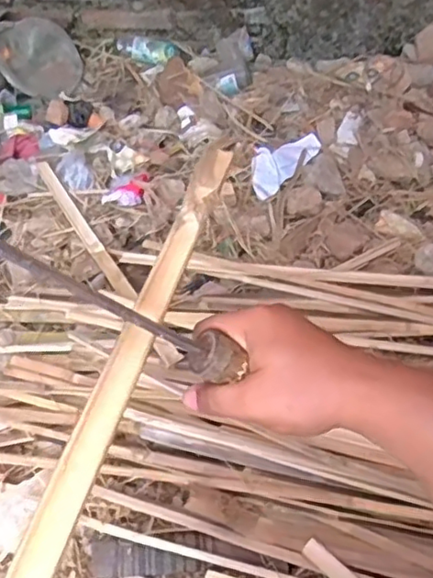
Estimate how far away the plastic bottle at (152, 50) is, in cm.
142.0
